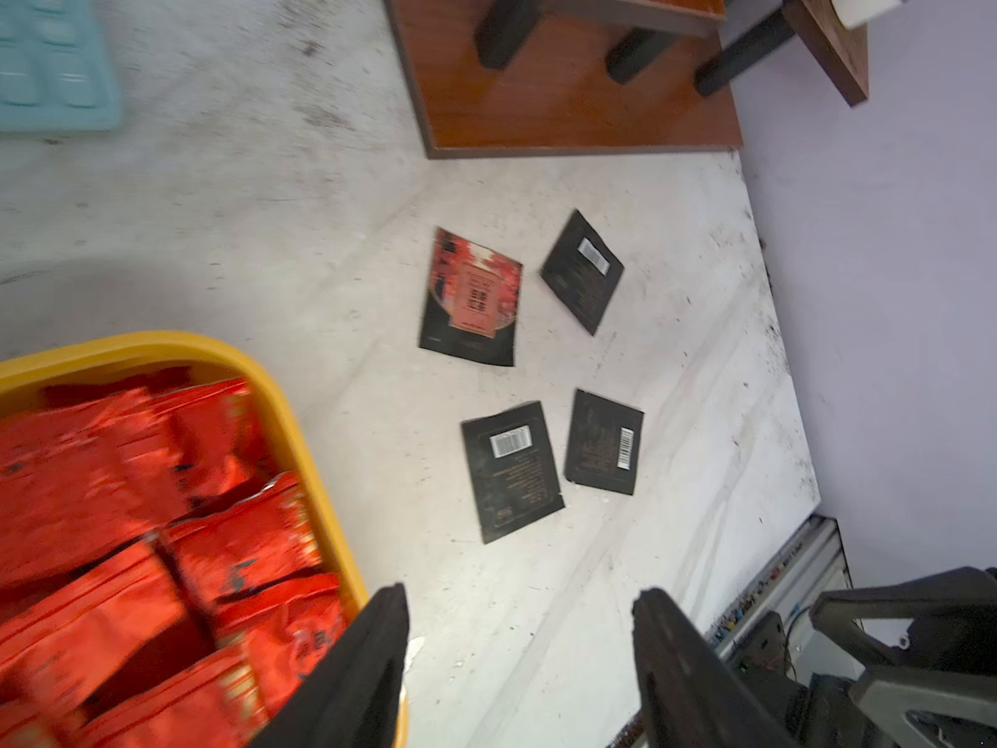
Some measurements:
quick one: wrist camera frame, up or down for the fingers to point at the reddish-brown sachet at 203,714 Answer: down
How far must I translate sideways so my jaws align with the reddish-brown sachet at 203,714? A rough figure will do. Write numbers in words. Answer: fourteen centimetres left
Relative to the TCP, is the barcode label at 509,441 off to the right? Answer: no
remaining end effector advance to the reddish-brown sachet at 203,714? A rough figure will do. Write numbers in words. Answer: four centimetres
